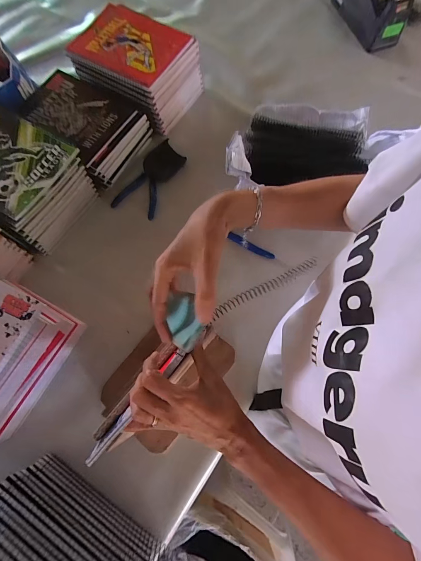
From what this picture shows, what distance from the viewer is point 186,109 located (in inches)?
24.29

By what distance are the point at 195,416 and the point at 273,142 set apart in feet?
1.73

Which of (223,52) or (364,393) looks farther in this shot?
(223,52)

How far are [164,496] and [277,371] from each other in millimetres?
247

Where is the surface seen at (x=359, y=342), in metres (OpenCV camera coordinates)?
(0.119, 0.050, 0.232)

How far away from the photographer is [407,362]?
190 millimetres

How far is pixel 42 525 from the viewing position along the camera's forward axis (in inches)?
12.60

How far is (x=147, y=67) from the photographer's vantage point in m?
0.51

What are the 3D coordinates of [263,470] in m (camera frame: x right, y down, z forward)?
(0.055, 0.198, 0.302)

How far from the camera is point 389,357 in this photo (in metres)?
0.20

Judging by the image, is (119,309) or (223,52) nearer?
(119,309)

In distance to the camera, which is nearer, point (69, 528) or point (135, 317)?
point (69, 528)

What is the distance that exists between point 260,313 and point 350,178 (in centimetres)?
25.3

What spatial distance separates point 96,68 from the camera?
1.721 ft

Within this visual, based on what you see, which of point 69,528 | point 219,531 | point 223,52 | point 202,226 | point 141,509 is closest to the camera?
point 202,226

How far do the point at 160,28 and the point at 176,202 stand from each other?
32.1cm

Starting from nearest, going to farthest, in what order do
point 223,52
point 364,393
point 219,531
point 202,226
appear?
point 364,393, point 202,226, point 219,531, point 223,52

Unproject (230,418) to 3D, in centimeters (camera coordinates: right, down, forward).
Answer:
(2.2, 15.2, 32.0)

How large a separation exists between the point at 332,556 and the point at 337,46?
885 millimetres

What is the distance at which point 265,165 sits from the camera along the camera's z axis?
58.3cm

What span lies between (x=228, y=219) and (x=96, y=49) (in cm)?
46.9

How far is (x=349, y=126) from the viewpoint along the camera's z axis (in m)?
0.58

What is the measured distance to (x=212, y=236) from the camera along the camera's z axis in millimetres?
303
